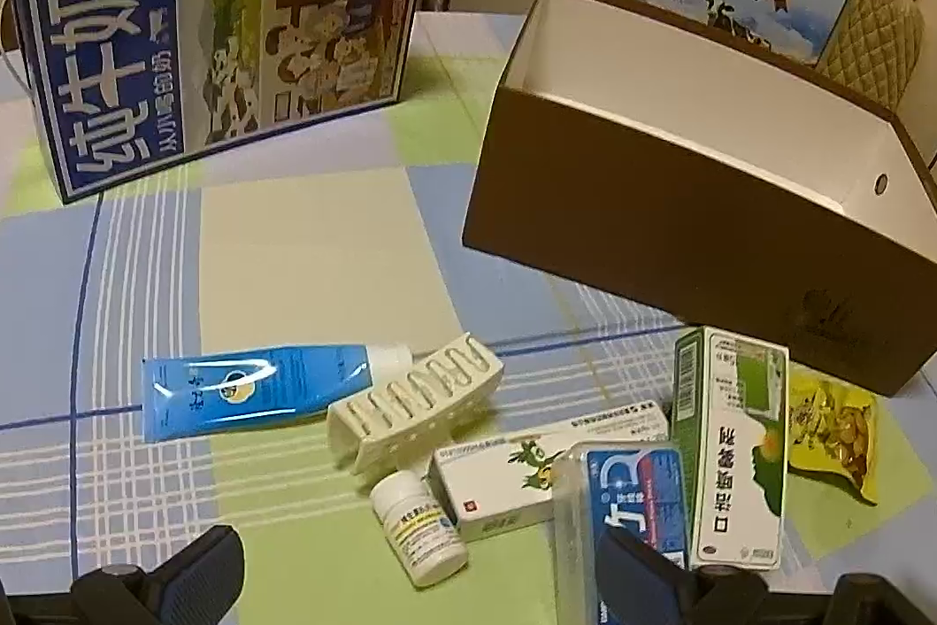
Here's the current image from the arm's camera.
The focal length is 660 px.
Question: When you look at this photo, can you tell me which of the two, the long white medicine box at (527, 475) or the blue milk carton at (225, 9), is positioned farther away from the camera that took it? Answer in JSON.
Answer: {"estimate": "blue milk carton"}

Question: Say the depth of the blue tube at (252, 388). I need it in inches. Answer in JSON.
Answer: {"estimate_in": 13.0}

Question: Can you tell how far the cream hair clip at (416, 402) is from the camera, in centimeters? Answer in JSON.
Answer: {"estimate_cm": 29.9}

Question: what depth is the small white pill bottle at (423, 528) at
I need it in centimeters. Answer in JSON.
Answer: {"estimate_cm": 27.7}

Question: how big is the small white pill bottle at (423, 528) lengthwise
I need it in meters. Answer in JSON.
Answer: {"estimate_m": 0.052}

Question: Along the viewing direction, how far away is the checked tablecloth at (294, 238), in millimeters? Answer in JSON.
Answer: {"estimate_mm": 408}

